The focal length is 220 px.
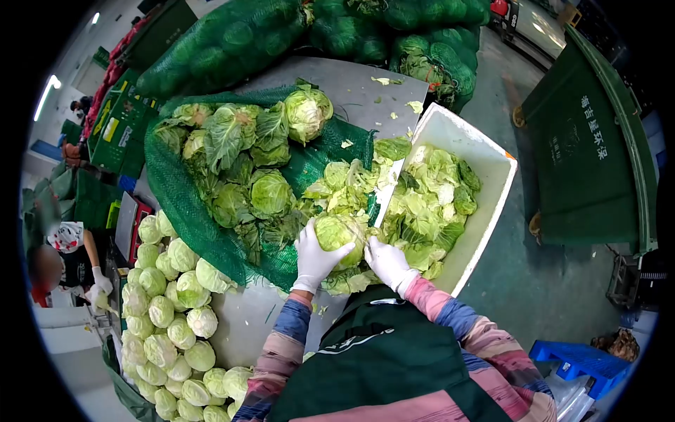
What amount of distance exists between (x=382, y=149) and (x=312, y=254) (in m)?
0.368

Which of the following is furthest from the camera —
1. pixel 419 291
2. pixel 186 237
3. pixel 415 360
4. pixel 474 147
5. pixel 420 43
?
pixel 474 147

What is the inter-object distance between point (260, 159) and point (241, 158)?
72 mm

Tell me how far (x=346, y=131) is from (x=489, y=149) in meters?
0.596

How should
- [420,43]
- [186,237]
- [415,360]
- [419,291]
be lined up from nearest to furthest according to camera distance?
[415,360] → [419,291] → [186,237] → [420,43]

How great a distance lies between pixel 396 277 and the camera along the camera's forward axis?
1.342 ft

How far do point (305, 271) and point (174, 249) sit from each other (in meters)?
0.517

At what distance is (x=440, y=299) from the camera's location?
0.359 metres

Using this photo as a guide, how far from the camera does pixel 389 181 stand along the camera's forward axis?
0.601 metres

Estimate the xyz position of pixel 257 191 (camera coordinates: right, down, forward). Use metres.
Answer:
(-0.239, -0.064, 0.541)

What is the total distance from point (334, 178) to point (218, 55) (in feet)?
2.248

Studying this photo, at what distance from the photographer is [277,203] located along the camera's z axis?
543 millimetres

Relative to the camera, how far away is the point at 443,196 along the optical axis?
88.2 cm

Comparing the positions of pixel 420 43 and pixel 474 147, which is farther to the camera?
pixel 474 147

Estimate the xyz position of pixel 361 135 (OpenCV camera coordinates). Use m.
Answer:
(0.043, -0.224, 0.585)

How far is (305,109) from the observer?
0.523 metres

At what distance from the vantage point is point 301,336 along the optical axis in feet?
1.196

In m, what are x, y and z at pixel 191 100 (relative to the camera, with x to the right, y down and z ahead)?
(-0.471, -0.348, 0.458)

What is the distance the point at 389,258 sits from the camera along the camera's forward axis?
0.432m

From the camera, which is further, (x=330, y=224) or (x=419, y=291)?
(x=330, y=224)

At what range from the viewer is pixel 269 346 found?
322 millimetres

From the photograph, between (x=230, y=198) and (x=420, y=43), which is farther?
(x=420, y=43)

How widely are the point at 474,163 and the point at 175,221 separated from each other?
1.190 m
